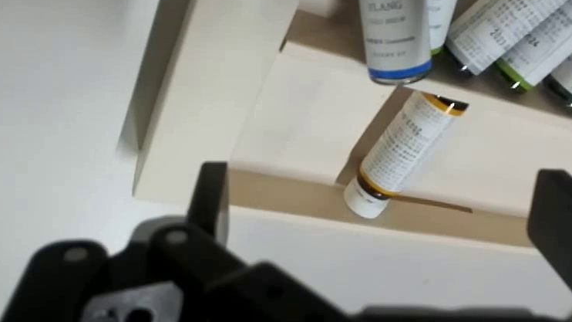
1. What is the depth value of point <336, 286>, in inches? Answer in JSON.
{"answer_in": 14.8}
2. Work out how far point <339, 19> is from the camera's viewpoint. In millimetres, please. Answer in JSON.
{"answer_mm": 234}
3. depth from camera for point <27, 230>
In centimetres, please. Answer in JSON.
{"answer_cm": 29.0}
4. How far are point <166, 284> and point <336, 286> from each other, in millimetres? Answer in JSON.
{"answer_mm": 276}
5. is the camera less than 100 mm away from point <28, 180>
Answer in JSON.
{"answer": false}
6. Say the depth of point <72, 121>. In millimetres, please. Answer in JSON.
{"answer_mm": 250}
